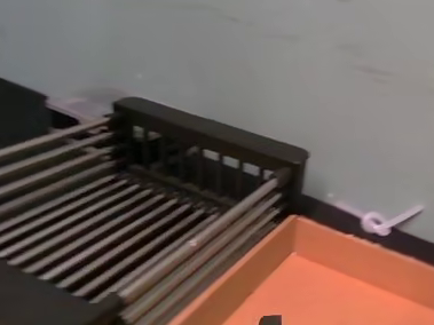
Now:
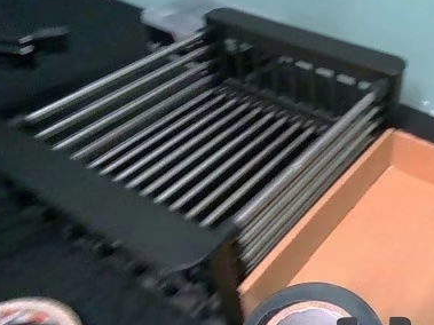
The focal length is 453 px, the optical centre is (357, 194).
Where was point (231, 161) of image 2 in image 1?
[126, 245]
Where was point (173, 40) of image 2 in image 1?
[75, 124]
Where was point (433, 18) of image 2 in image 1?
[335, 118]
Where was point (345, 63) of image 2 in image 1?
[249, 151]
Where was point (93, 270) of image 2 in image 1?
out of view
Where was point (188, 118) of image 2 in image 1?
[82, 201]
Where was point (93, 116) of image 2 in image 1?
out of view
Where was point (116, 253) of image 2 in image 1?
out of view
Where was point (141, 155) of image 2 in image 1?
[21, 237]
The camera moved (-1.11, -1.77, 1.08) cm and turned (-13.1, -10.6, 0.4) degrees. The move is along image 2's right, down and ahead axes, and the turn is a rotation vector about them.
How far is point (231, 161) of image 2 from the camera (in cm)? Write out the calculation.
Match in image 1: (126, 245)
Lens distortion: small
With the camera's turn undone = (126, 245) rotated by (13.1, 10.6, -0.4) degrees = (224, 142)
Shift in y = 142 - 161 = -19 px
Pixels from centre = 142 - 194 = -52 px
Depth = (focal length * move down - pixels from centre * move ahead) / shift = (453 * (-1.77) - (-52) * 1.08) / (-19) = (-801.81 - (-56.16)) / (-19) = -745.65 / (-19) = 39.2 cm
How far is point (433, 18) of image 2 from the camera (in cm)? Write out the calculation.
Match in image 1: (335, 118)
Lens distortion: small
With the camera's turn undone = (335, 118) rotated by (13.1, 10.6, -0.4) degrees = (420, 4)
Shift in y = 4 - 18 = -14 px
Pixels from centre = 4 - 194 = -190 px
Depth = (focal length * move down - pixels from centre * move ahead) / shift = (453 * (-1.77) - (-190) * 1.08) / (-14) = (-801.81 - (-205.2)) / (-14) = -596.61 / (-14) = 42.6 cm
